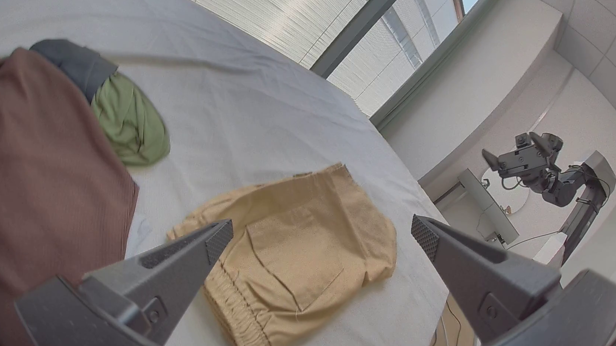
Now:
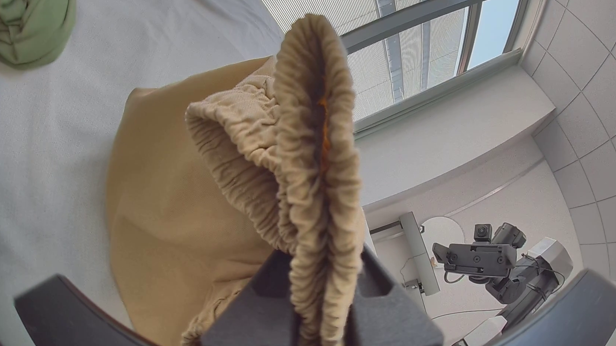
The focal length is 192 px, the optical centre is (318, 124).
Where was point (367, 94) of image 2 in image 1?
[387, 72]
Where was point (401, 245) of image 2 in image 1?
[470, 204]
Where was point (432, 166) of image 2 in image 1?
[472, 116]
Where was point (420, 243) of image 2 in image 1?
[486, 196]
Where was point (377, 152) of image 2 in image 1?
[416, 122]
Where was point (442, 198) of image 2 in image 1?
[494, 142]
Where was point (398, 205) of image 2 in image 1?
[453, 167]
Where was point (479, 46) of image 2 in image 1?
out of view
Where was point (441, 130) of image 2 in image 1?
[467, 79]
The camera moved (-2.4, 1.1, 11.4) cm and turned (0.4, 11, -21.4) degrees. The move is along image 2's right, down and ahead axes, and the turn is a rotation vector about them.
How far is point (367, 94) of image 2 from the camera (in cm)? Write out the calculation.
Match in image 1: (387, 72)
Lens distortion: small
With the camera's turn undone = (387, 72) rotated by (-0.4, -11, 21.4) degrees = (361, 97)
Shift in x = 361 - 367 = -6 px, too small to triangulate
Depth ≈ 185.5 cm
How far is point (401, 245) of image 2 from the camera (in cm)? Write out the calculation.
Match in image 1: (470, 204)
Lens distortion: too large to triangulate
Depth ≈ 213.0 cm
